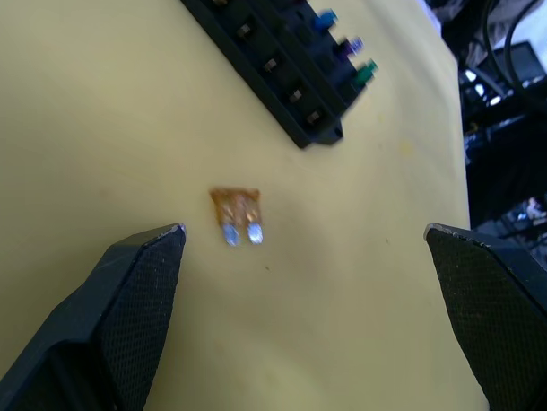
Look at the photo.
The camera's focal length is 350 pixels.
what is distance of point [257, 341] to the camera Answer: 4 inches
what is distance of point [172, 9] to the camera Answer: 6 inches
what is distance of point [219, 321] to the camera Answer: 4 inches
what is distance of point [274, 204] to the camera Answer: 5 inches
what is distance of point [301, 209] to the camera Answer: 6 inches
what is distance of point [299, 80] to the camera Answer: 6 inches
